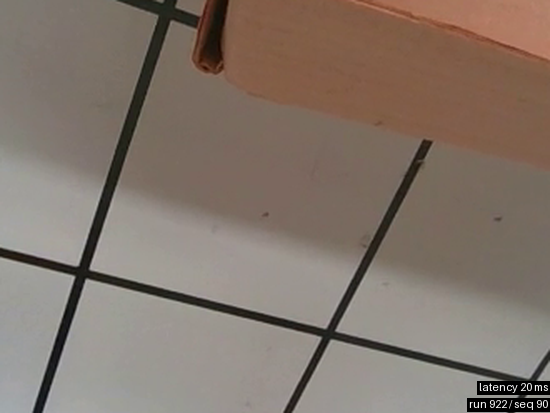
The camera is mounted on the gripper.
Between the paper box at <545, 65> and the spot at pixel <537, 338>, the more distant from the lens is the spot at pixel <537, 338>.
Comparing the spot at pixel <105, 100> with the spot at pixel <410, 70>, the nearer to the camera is the spot at pixel <410, 70>.
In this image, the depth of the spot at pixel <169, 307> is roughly 0.252 m.
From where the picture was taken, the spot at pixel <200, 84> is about 0.213 m away.
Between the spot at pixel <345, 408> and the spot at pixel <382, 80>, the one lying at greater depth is the spot at pixel <345, 408>.
